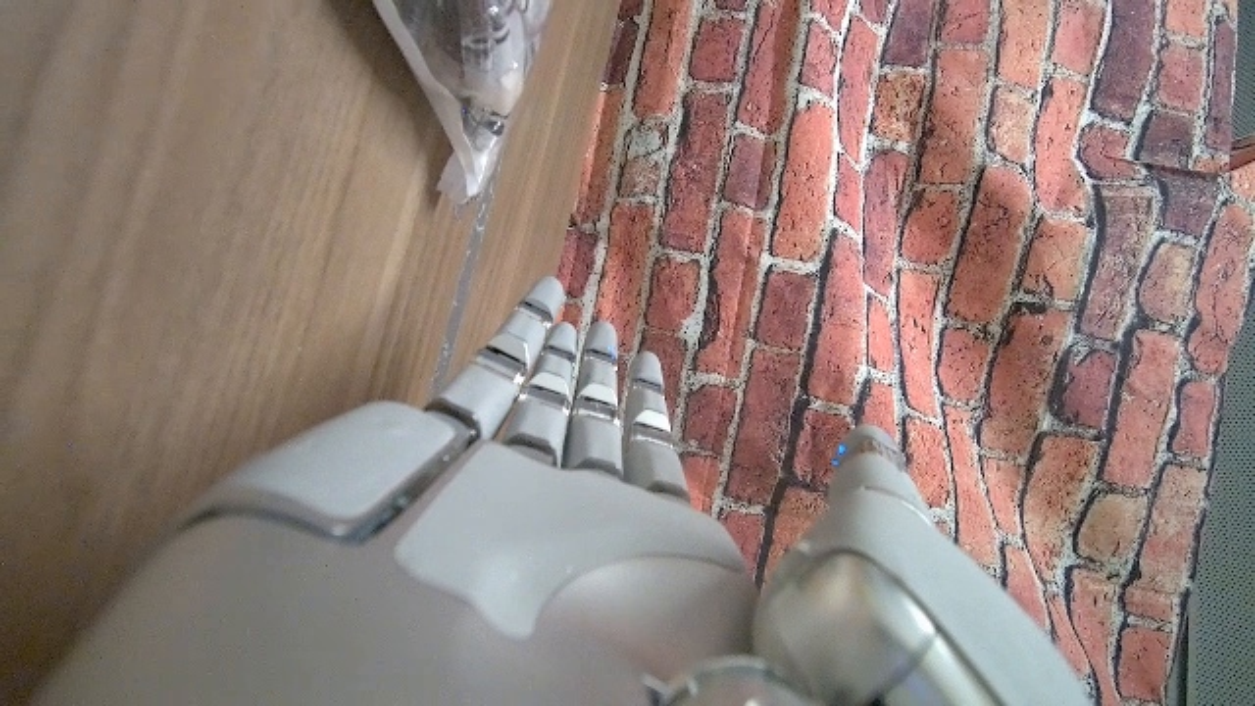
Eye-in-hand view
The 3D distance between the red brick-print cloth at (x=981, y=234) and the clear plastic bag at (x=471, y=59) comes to 62.4 cm.
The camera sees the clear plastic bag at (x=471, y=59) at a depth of 16.0 cm.
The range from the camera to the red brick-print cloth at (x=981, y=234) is 54.2 cm.
